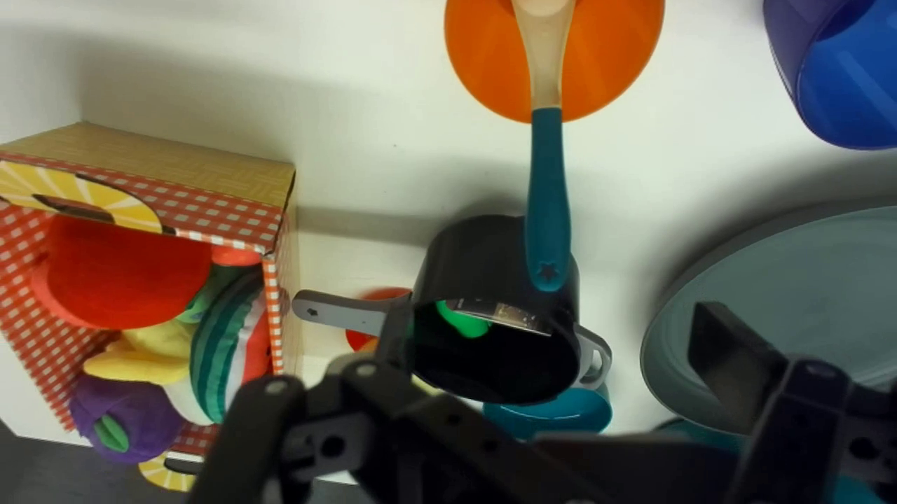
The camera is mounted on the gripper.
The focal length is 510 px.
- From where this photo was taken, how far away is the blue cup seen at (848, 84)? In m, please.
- Approx. 0.234 m
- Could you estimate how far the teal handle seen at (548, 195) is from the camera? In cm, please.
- Approx. 20.1 cm
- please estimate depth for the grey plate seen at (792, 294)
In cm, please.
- Approx. 36.9 cm
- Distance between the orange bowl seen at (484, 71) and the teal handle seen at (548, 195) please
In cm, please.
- Approx. 6.4 cm
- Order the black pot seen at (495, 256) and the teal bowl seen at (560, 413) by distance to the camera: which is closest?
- The black pot
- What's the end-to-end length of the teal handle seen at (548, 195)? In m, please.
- Approx. 0.074 m
